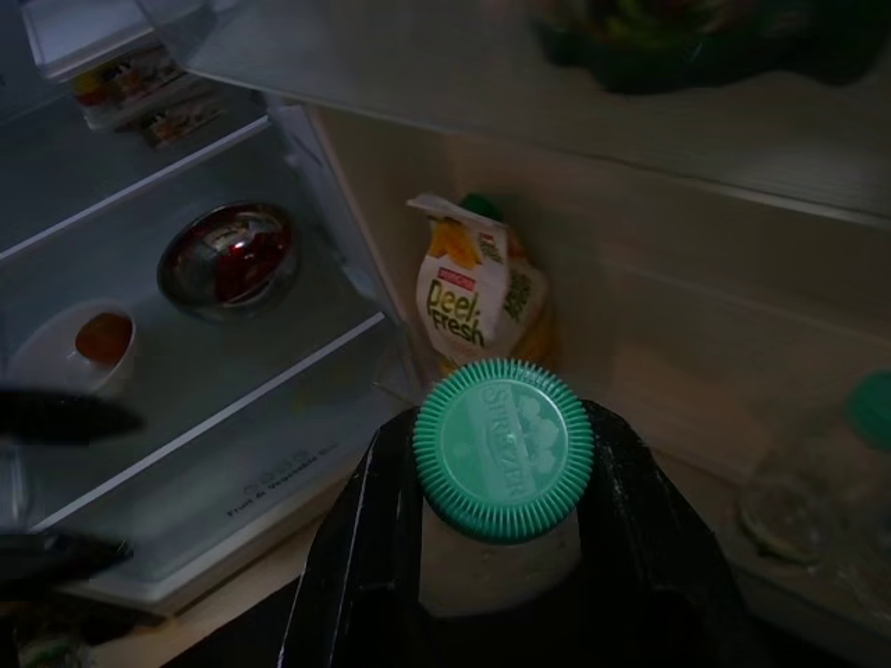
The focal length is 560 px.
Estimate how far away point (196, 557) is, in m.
0.701
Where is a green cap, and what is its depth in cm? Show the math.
Pixel: (503, 430)
Endpoints: (503, 359), (503, 543)
Size in the image = 543 - 359 = 184 px
Physical size ≈ 2.9 cm
Distance from the camera = focal length × physical size / size in the image = 560 × 2.9 / 184 = 8.8 cm
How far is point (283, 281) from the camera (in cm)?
62.1
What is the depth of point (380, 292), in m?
0.412
